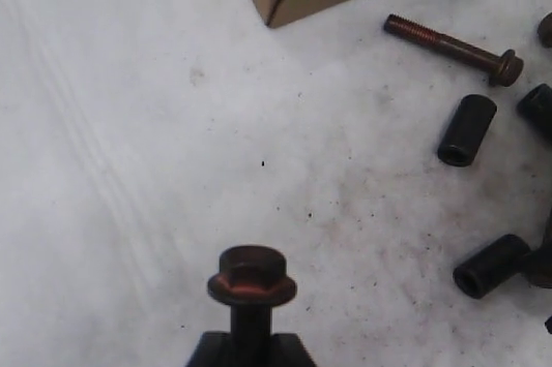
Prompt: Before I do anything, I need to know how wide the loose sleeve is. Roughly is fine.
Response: 2 centimetres

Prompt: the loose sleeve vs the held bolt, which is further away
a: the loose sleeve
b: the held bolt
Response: a: the loose sleeve

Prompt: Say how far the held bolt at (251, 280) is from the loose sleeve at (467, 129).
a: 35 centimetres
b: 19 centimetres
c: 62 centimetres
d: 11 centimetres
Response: b: 19 centimetres

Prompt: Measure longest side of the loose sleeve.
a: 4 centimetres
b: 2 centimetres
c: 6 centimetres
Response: a: 4 centimetres

